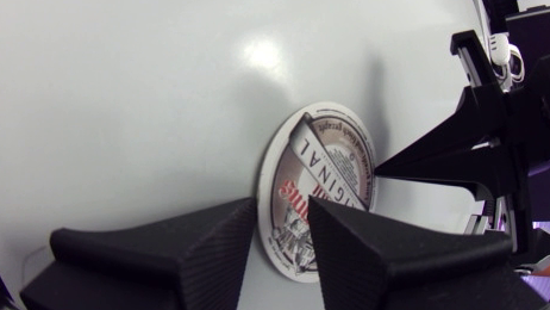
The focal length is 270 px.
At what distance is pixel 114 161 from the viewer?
0.083m

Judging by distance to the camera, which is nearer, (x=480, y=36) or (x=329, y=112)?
(x=329, y=112)

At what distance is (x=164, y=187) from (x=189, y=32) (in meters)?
0.061

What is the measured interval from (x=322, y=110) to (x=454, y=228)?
14.08 inches

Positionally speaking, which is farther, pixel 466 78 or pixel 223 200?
pixel 466 78

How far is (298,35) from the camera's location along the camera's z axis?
0.428 ft

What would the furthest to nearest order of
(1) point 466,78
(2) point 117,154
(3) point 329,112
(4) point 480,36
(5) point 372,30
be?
(4) point 480,36 → (1) point 466,78 → (5) point 372,30 → (3) point 329,112 → (2) point 117,154

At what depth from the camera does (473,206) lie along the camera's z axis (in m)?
0.442

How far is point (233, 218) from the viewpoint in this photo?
8.6 cm

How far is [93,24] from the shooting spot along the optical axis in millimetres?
72

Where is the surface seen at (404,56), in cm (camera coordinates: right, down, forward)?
(11.4, -8.5, 20.8)

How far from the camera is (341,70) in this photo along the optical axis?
0.499 feet

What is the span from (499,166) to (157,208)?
17.4cm

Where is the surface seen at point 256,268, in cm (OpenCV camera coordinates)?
(-0.9, 5.5, 12.2)

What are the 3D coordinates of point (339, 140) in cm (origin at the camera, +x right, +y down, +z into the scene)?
(3.7, -0.8, 15.0)

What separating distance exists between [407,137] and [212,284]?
0.201 meters

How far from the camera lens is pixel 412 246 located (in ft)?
0.169

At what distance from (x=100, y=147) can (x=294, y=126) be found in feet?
0.281

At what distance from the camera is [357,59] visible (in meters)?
0.163

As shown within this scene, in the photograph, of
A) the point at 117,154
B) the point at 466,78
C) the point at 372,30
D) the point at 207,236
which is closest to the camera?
the point at 207,236

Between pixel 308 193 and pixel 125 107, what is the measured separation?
94 millimetres

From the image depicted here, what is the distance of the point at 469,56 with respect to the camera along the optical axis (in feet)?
0.475
